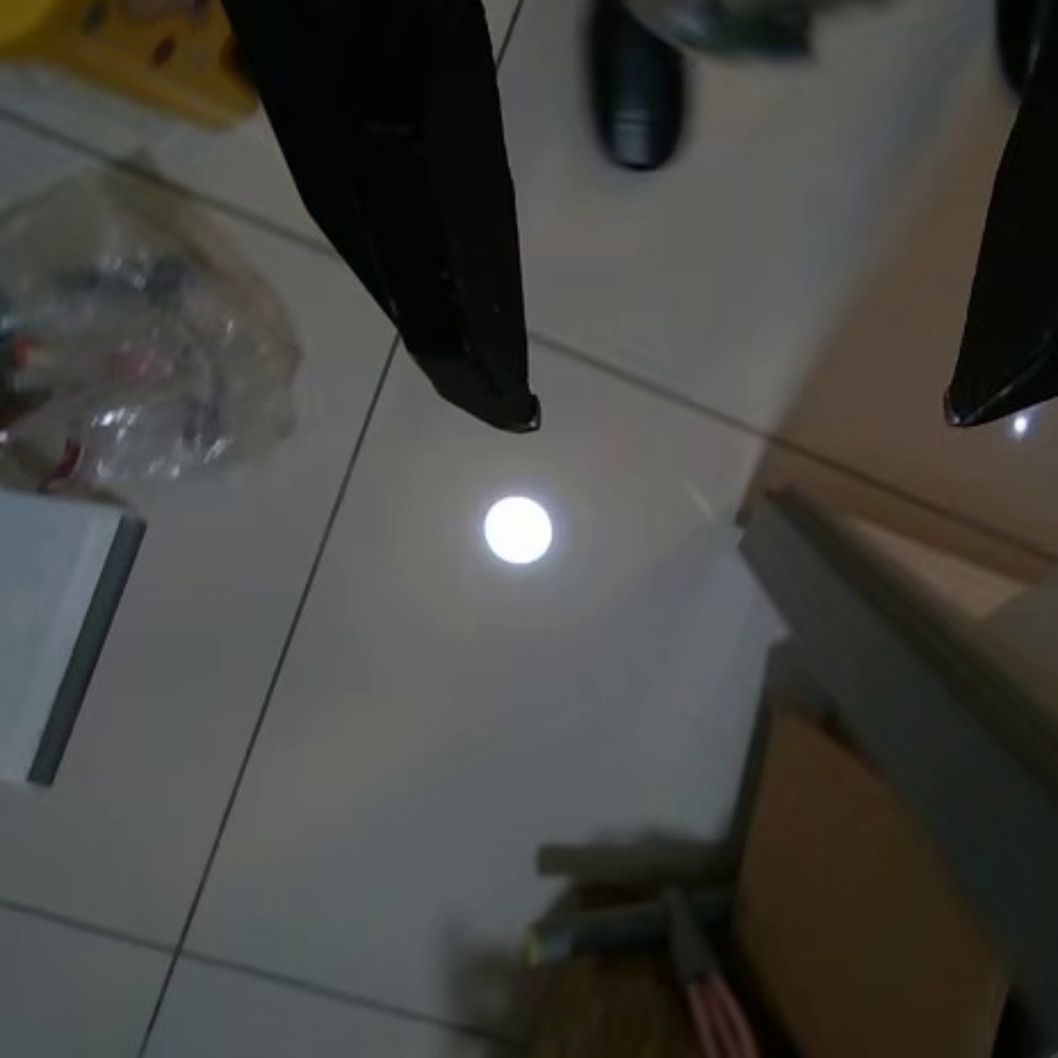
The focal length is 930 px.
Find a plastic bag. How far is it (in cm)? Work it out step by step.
Position in the image: (106, 340)
Opposite edges: (112, 178), (112, 482)
Size in the image = 482 − 178 = 304 px
Actual size ≈ 20.7 cm
Distance = focal length × actual size / size in the image = 930 × 20.7 / 304 = 63.3 cm
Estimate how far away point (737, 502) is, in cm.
73.1
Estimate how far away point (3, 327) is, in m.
0.60
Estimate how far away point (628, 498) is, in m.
0.73
